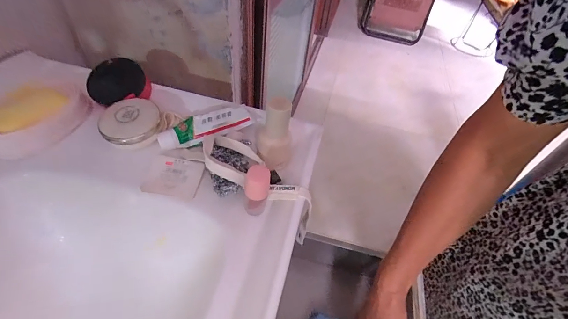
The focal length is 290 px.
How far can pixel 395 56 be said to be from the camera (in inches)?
77.20

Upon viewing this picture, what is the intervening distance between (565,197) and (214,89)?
21.41 inches

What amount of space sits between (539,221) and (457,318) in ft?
0.795

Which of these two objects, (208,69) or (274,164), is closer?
(274,164)

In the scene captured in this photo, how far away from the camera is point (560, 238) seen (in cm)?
36.7

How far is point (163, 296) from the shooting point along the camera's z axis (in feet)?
1.107

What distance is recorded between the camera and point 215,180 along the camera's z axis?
0.324 meters

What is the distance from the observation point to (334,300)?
49.6 centimetres

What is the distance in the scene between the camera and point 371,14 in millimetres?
1965

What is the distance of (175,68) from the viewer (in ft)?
1.630

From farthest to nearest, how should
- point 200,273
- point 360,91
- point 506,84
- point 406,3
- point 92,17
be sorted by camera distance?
point 406,3 > point 360,91 > point 92,17 > point 200,273 > point 506,84

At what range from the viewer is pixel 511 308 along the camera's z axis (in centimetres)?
42.6

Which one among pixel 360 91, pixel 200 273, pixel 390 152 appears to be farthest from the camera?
pixel 360 91

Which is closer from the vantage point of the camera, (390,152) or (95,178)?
(95,178)

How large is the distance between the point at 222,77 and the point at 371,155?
1092mm

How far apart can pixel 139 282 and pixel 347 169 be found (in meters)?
1.109

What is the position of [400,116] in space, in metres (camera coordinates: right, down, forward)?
(0.674, -0.247, 1.676)

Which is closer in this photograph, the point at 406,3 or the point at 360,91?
the point at 360,91

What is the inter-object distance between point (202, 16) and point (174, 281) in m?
0.357

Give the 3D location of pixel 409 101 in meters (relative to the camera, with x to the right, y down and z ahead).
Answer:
(0.755, -0.350, 1.744)

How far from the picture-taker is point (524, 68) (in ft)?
0.749

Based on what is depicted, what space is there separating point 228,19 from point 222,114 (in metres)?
0.141

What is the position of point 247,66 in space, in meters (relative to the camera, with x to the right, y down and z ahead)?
(-0.065, -0.169, 0.536)
